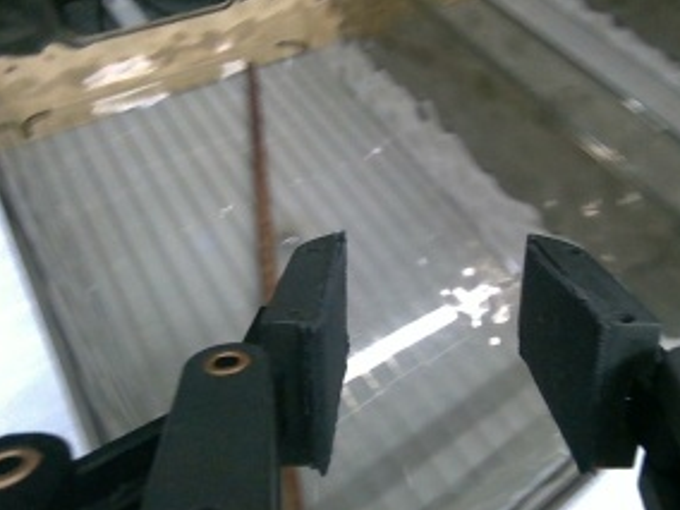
distance between the spot at (x=185, y=77) and the spot at (x=37, y=369) (cm) = 16.0
the spot at (x=3, y=257) depth (from camera) (cm) = 21.6
the spot at (x=444, y=355) depth (cm) = 19.4
the spot at (x=56, y=209) distance from lens (cm) = 23.0
the spot at (x=56, y=209) to the spot at (x=444, y=355) straight line (cm) = 17.3
greater camera distance (the spot at (x=185, y=77), the spot at (x=61, y=190)) = spot at (x=185, y=77)
farther item, the spot at (x=231, y=29) vs the spot at (x=37, y=369) = spot at (x=231, y=29)
